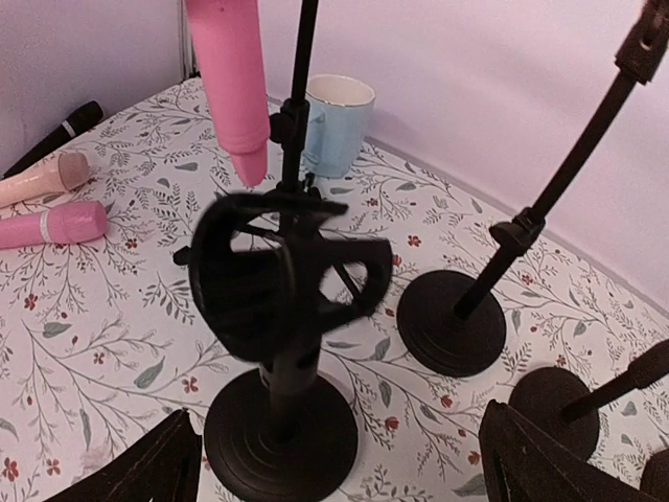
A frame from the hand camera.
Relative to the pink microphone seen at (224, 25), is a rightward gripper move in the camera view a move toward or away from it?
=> away from
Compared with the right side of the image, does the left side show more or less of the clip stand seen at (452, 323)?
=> less
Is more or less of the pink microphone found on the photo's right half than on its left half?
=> less
